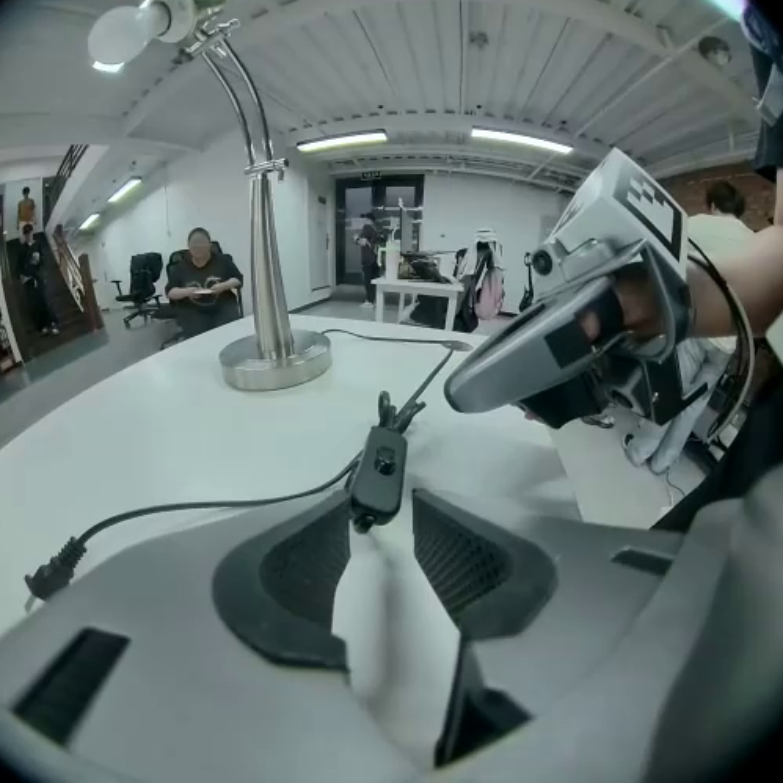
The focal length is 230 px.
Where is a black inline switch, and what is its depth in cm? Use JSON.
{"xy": [378, 482], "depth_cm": 11.5}
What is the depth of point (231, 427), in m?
0.204
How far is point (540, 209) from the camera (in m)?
3.370
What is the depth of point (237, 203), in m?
2.336
